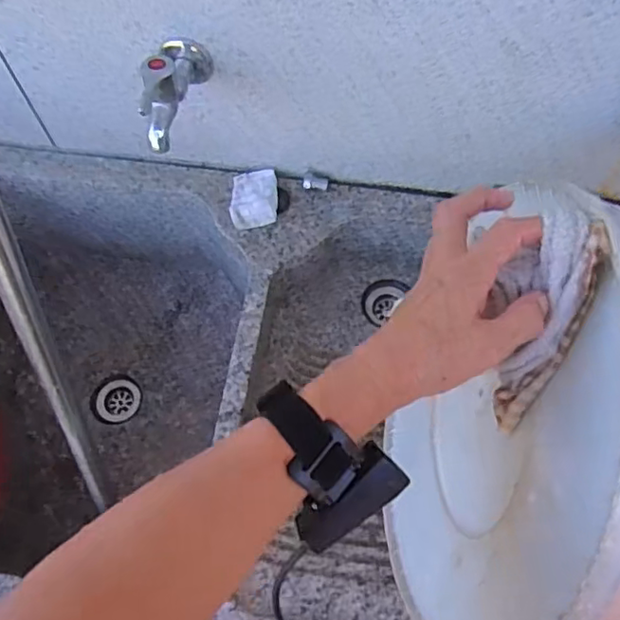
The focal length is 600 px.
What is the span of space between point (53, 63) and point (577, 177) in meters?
0.573

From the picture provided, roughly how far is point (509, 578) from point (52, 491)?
0.614 meters

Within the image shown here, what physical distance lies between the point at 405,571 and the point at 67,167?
0.596m

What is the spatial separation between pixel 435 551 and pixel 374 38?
431mm

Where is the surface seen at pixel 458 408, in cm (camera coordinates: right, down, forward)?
(11.4, 7.5, 45.6)

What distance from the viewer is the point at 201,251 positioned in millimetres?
835

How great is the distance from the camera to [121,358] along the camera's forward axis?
0.843m

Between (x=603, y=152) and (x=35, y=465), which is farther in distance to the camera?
(x=35, y=465)

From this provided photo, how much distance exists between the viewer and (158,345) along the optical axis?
2.780 ft

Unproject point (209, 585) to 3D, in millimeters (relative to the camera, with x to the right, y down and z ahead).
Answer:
(-50, 136, 295)

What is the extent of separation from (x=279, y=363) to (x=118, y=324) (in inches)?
11.36

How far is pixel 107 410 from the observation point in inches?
32.13

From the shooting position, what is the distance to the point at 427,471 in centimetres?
46.5

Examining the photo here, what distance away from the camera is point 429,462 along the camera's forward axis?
0.467 m

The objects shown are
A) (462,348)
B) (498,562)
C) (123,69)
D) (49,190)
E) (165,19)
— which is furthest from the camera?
(49,190)

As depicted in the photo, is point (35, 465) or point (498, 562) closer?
point (498, 562)

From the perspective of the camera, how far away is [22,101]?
0.680 meters

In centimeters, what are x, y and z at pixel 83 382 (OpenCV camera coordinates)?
(-31.1, 10.0, 81.8)

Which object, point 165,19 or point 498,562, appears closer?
point 498,562

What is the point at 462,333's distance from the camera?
1.084 ft

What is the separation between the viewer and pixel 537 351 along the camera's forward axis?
14.22 inches

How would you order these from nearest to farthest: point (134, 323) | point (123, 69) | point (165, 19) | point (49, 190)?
point (165, 19) → point (123, 69) → point (49, 190) → point (134, 323)

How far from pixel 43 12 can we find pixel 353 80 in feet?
0.989
